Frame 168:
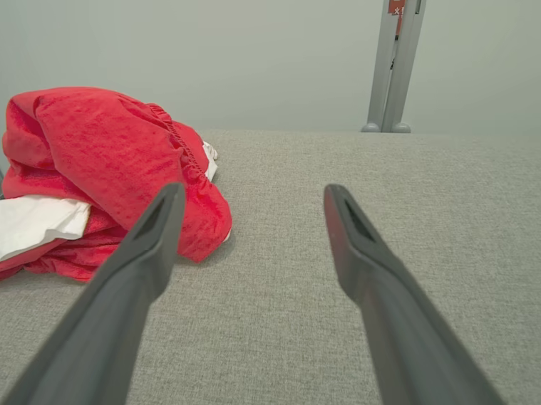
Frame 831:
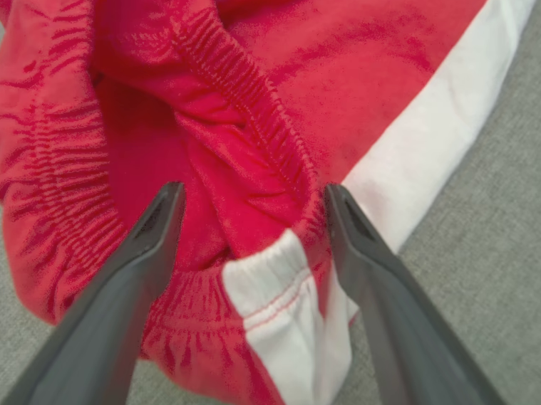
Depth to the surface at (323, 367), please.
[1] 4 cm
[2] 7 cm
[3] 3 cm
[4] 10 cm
[4]

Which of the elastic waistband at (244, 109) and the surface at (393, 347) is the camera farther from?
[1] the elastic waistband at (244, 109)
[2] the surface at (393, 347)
[1]

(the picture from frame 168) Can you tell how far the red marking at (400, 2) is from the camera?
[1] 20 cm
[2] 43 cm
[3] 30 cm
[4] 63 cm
[4]

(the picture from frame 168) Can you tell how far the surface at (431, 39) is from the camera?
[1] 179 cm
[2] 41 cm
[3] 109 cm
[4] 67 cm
[4]

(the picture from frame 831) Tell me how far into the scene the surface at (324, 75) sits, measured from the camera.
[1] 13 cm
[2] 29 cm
[1]

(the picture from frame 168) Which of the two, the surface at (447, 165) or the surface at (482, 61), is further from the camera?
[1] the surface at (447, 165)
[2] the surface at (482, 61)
[2]

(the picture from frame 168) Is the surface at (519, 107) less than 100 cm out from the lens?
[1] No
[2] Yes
[2]

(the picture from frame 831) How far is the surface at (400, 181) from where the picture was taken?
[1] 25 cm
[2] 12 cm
[2]

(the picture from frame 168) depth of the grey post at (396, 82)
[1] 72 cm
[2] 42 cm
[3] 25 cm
[1]

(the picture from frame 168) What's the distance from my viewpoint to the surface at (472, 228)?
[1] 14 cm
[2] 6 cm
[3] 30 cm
[3]

